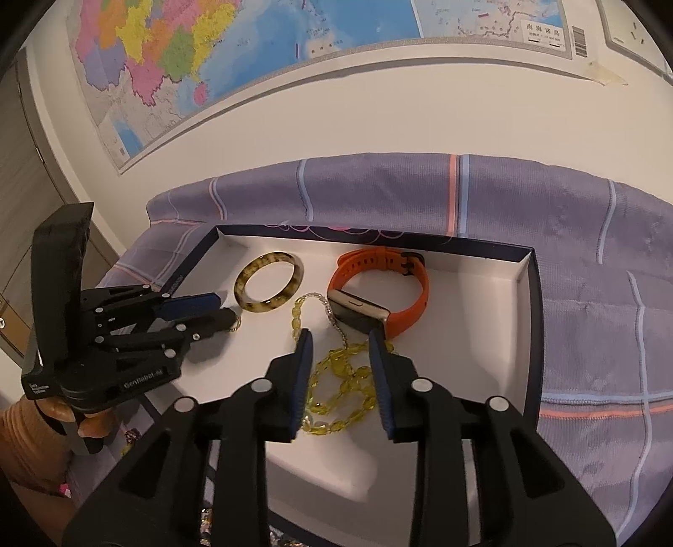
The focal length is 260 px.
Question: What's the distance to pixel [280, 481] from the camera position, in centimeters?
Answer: I'd estimate 11 centimeters.

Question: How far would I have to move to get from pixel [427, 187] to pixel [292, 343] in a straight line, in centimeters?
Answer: I get 18 centimeters.

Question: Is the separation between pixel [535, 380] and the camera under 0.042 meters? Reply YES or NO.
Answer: NO.

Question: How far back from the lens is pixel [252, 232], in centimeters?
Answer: The camera is 25 centimeters from pixel [252, 232].

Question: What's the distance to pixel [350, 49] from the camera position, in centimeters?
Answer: That's 17 centimeters.

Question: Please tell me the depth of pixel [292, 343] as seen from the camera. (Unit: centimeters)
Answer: It's about 17 centimeters away.

